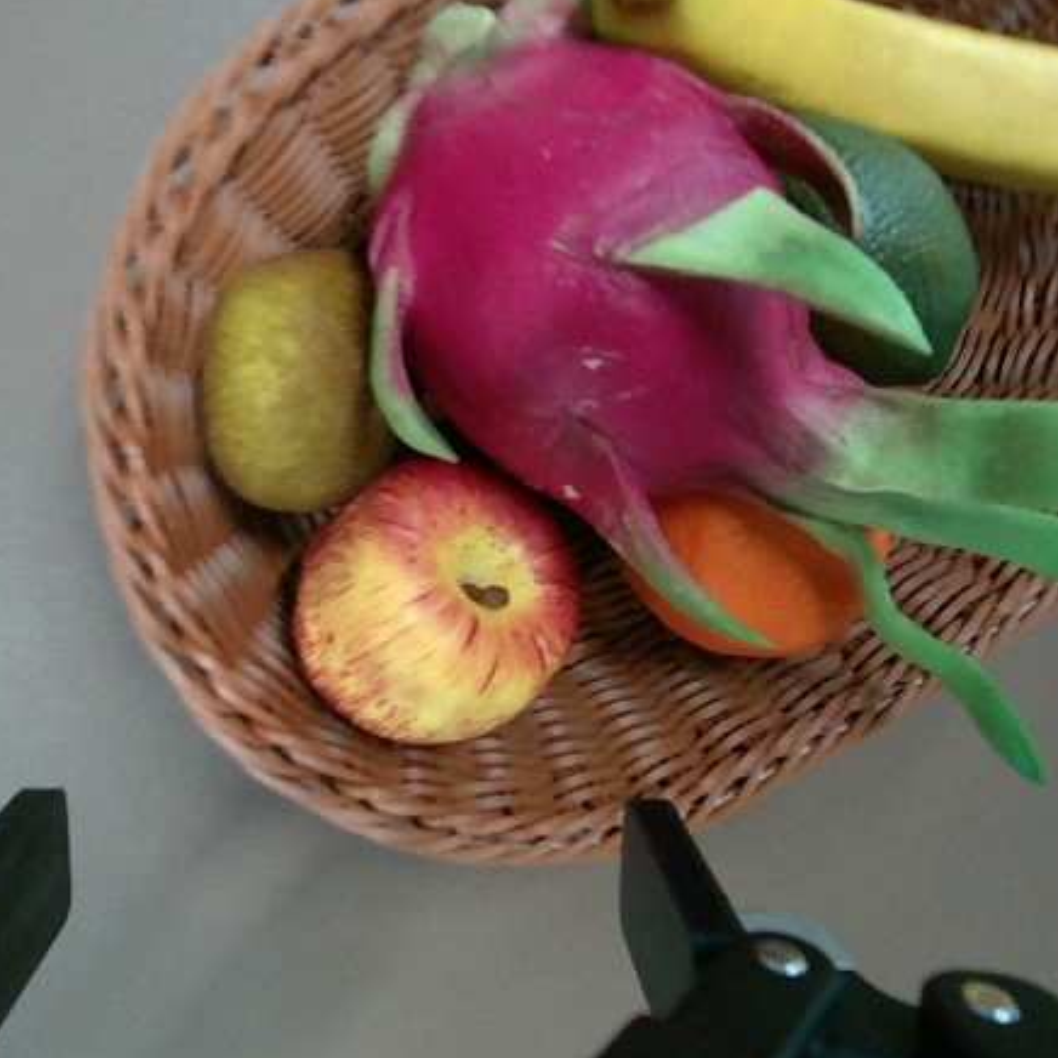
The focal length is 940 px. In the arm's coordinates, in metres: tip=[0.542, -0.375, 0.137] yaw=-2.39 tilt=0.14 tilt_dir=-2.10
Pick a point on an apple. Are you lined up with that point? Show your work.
Apple: pixel (438, 593)
Spot straight below the gripper: (322, 714)
Error right in the image ≈ 0.026 m
Error up in the image ≈ 0.036 m
Image right, in the arm's axes = (cos(yaw), sin(yaw)) = (cos(-2.39), sin(-2.39)) = (-0.731, -0.683)
Image up, in the arm's axes = (-sin(yaw), cos(yaw)) = (0.683, -0.731)
Move = error right * image right + error up * image up = 0.026 * (-0.731, -0.683) + 0.036 * (0.683, -0.731) = (0.006, -0.044) m
New position = tip + move = (0.542, -0.375) + (0.006, -0.044) = (0.548, -0.419) m
Length of the move = sqrt(0.006^2 + (-0.044)^2) = 0.044 m
Lined up (within 0.02 m)? 0.044 >= 0.02, so no
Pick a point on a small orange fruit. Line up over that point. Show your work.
Small orange fruit: pixel (755, 564)
Spot straight below the gripper: (322, 714)
Error right in the image ≈ 0.110 m
Error up in the image ≈ 0.039 m
Image right, in the arm's axes = (cos(yaw), sin(yaw)) = (cos(-2.39), sin(-2.39)) = (-0.731, -0.683)
Image up, in the arm's axes = (-sin(yaw), cos(yaw)) = (0.683, -0.731)
Move = error right * image right + error up * image up = 0.110 * (-0.731, -0.683) + 0.039 * (0.683, -0.731) = (-0.054, -0.104) m
New position = tip + move = (0.542, -0.375) + (-0.054, -0.104) = (0.488, -0.479) m
Length of the move = sqrt((-0.054)^2 + (-0.104)^2) = 0.117 m
Lined up already (within 0.02 m)? 0.117 >= 0.02, so no
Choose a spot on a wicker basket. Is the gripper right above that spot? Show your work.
Wicker basket: pixel (256, 171)
Spot straight below the gripper: (322, 714)
Error right in the image ≈ -0.015 m
Error up in the image ≈ 0.142 m
Image right, in the arm's axes = (cos(yaw), sin(yaw)) = (cos(-2.39), sin(-2.39)) = (-0.731, -0.683)
Image up, in the arm's axes = (-sin(yaw), cos(yaw)) = (0.683, -0.731)
Move = error right * image right + error up * image up = -0.015 * (-0.731, -0.683) + 0.142 * (0.683, -0.731) = (0.108, -0.094) m
New position = tip + move = (0.542, -0.375) + (0.108, -0.094) = (0.650, -0.469) m
Length of the move = sqrt(0.108^2 + (-0.094)^2) = 0.143 m
Lined up (within 0.02 m)? 0.143 >= 0.02, so no
